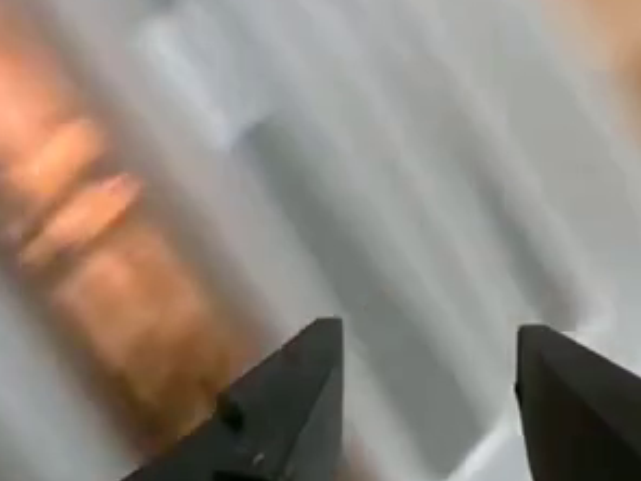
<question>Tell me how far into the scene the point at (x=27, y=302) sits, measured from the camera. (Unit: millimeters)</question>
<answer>Approx. 180 millimeters</answer>
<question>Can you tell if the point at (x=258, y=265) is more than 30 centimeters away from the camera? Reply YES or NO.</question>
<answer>NO</answer>
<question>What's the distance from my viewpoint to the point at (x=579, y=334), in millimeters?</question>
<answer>Approx. 259 millimeters</answer>
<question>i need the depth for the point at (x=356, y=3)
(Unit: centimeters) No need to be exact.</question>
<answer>Approx. 24 centimeters</answer>
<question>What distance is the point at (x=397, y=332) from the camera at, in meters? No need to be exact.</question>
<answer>Approx. 0.22 meters</answer>
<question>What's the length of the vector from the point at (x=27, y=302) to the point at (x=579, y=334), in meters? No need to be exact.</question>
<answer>Approx. 0.19 meters</answer>
